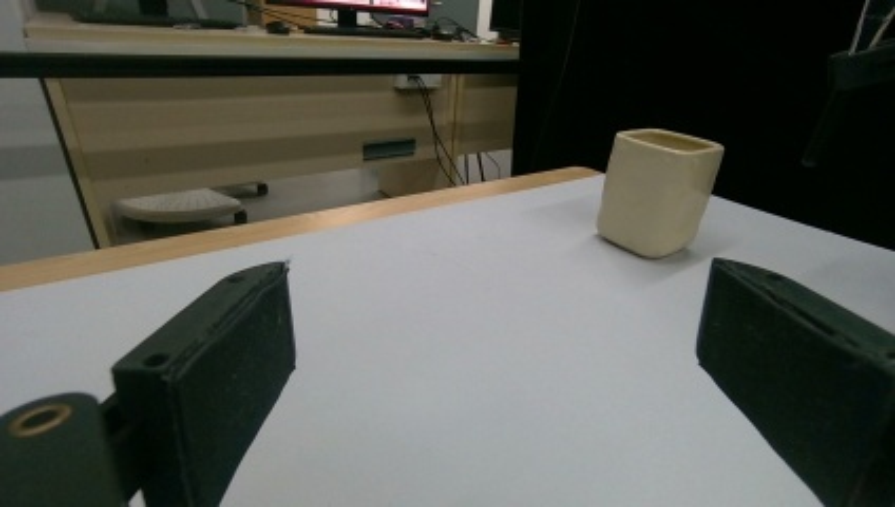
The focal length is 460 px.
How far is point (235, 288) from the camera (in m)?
0.082
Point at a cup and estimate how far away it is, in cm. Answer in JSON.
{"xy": [663, 165], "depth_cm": 40.3}
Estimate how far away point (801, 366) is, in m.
0.072
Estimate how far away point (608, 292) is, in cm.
38.5
